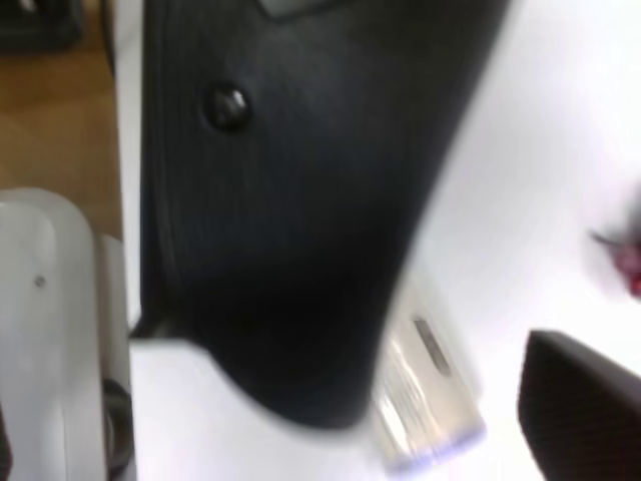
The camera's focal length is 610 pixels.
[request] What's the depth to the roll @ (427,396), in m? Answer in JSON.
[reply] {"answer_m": 0.378}
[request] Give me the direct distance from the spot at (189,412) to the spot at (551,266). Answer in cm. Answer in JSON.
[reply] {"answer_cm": 24.5}
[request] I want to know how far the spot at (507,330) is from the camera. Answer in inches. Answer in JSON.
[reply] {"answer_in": 15.2}
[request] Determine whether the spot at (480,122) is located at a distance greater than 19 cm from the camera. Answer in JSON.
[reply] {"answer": true}
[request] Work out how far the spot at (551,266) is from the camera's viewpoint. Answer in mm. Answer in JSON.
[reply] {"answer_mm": 395}
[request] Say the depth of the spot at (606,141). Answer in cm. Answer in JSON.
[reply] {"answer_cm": 41.0}
